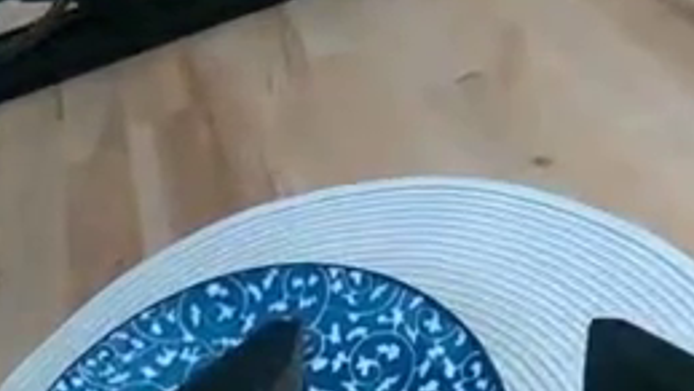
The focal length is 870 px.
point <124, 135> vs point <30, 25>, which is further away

Point <30, 25>, I'd say.

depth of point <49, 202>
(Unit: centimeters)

Depth: 53.9 cm.

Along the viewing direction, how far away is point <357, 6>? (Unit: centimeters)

Close to 63.0 cm.

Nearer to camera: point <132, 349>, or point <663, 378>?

Point <663, 378> is nearer the lens.

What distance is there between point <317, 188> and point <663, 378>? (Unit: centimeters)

Roughly 40.3 cm.

